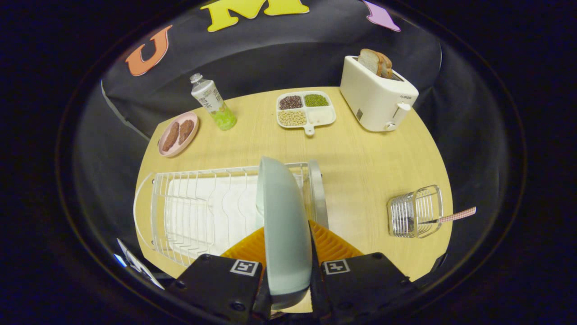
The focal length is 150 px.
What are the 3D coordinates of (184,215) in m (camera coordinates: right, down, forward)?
(-0.298, 0.154, 0.291)

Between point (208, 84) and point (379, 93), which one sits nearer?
point (379, 93)

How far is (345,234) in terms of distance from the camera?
257mm

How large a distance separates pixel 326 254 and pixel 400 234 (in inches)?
9.44

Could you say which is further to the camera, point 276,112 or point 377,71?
point 276,112

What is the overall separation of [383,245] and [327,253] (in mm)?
268

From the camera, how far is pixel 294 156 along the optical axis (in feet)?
1.147

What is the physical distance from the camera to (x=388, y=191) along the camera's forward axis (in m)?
0.282

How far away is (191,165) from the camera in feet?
1.211

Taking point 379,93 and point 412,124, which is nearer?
point 379,93

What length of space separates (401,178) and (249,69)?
2.093ft

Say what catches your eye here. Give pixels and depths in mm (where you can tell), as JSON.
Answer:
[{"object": "bottle", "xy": [212, 103], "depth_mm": 291}, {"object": "pink dish", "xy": [180, 133], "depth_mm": 420}, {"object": "plate", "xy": [283, 226]}, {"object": "wire basket", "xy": [414, 212]}, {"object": "dish rack", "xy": [203, 207], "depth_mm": 300}, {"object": "table", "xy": [361, 166], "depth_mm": 323}]

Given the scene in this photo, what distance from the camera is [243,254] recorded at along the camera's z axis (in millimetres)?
80

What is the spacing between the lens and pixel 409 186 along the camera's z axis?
0.275 metres

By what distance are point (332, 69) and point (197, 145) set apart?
598 mm

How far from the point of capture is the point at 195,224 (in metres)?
0.280

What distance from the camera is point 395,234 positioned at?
0.689ft

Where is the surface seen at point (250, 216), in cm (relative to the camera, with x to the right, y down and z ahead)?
(-8.9, 12.2, 28.5)
